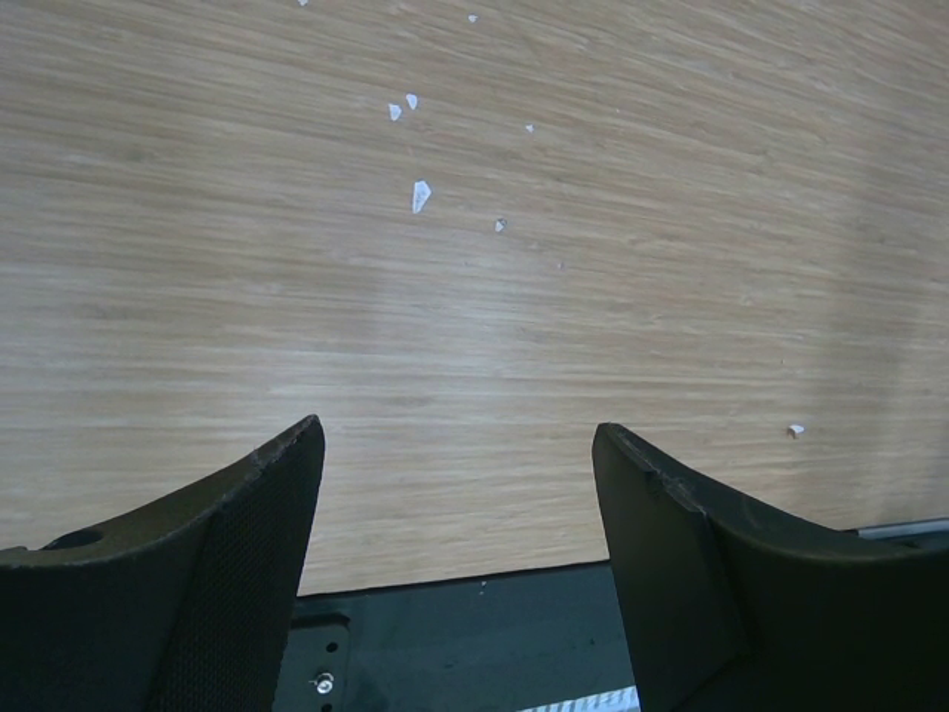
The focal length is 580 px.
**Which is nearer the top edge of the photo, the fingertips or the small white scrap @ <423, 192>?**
the small white scrap @ <423, 192>

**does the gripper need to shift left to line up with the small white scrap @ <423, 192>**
yep

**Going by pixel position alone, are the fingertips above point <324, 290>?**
nope

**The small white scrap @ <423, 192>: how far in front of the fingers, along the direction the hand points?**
~0.173 metres

